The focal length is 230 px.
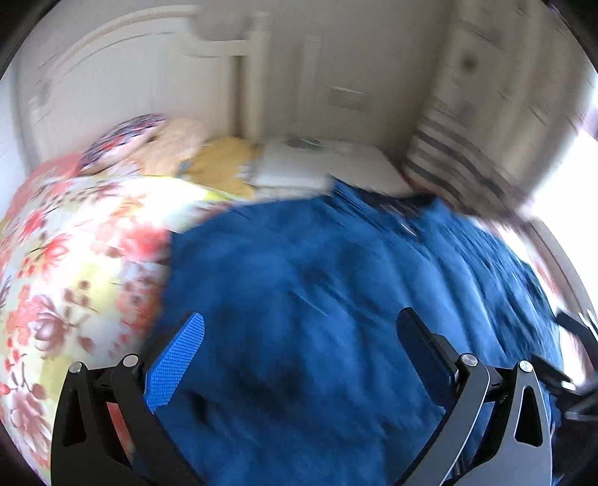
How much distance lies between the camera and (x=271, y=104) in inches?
32.07

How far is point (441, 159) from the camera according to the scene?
2.224 ft

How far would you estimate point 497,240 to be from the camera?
0.981 ft

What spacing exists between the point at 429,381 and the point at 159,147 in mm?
835

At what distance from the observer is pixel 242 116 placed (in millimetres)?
822

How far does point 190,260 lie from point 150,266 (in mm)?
83

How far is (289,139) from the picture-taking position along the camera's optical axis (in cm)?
87.9

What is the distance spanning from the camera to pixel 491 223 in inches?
15.29

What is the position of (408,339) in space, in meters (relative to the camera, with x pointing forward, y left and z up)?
(0.094, -0.050, -0.042)

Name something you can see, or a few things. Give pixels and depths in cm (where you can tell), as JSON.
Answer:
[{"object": "jacket", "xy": [336, 299], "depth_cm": 16.6}, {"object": "floral bedspread", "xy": [74, 262]}]

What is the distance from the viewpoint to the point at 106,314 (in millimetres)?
171

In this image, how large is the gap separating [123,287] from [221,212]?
0.156 m

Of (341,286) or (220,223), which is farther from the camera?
(220,223)

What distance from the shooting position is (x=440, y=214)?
0.983 ft

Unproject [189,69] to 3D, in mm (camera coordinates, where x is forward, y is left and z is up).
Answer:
(633, 443, 713)

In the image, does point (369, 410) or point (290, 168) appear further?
point (290, 168)

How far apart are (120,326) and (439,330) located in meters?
0.295

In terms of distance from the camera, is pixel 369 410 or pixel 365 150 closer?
pixel 369 410
